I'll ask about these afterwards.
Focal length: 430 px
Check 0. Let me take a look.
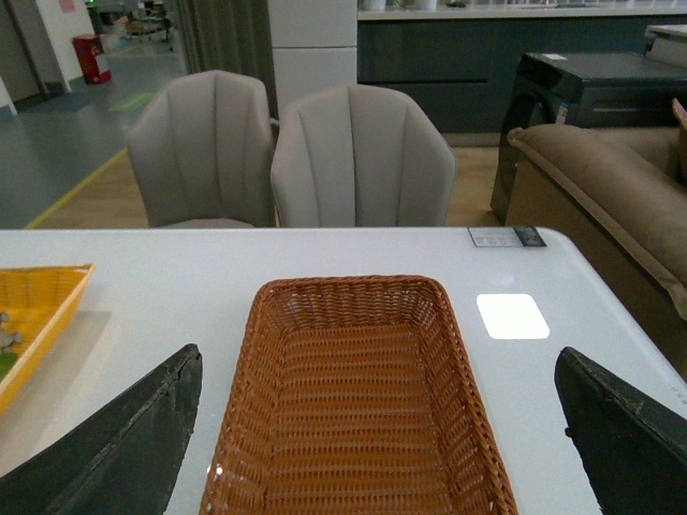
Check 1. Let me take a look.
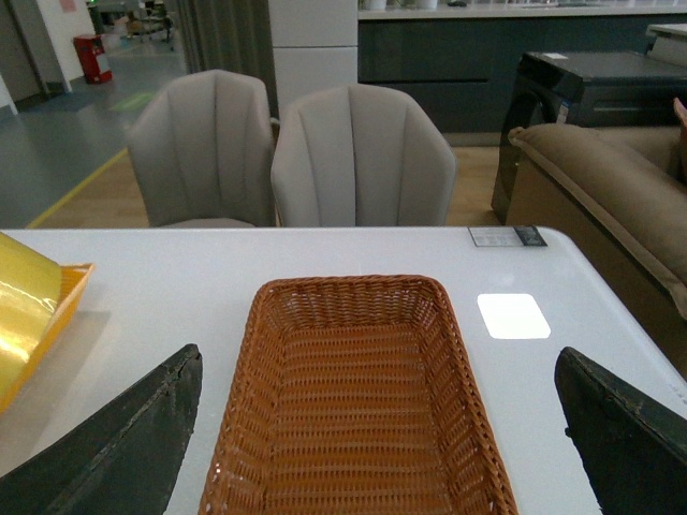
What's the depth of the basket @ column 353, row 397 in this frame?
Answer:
Around 479 mm.
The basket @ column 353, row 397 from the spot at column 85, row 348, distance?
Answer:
Somewhere around 372 mm.
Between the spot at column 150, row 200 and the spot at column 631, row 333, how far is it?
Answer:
They're about 1323 mm apart.
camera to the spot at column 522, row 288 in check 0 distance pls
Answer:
Estimated at 687 mm.
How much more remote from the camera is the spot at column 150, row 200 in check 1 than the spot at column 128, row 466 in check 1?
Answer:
Roughly 1302 mm.
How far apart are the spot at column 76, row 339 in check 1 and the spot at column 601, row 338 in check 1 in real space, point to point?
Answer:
Estimated: 730 mm.
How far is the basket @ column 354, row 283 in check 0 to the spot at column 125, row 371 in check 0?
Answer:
311 mm or so.
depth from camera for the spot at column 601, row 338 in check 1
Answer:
The spot at column 601, row 338 in check 1 sits about 595 mm away.
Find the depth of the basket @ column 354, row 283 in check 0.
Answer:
It's about 559 mm away.
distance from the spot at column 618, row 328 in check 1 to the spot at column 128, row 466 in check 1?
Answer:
~699 mm
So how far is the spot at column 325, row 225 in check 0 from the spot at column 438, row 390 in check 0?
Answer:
~770 mm
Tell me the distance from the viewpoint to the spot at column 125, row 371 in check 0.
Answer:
535 mm or so.
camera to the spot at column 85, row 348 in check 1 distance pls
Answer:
About 570 mm from the camera.
